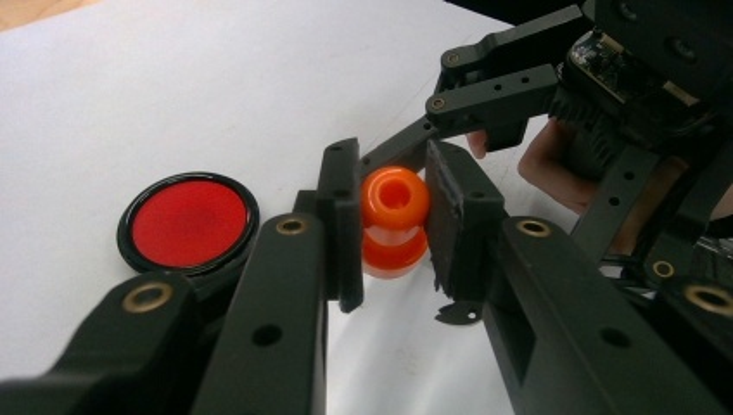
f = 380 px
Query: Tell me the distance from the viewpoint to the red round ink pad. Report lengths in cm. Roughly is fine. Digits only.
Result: 19
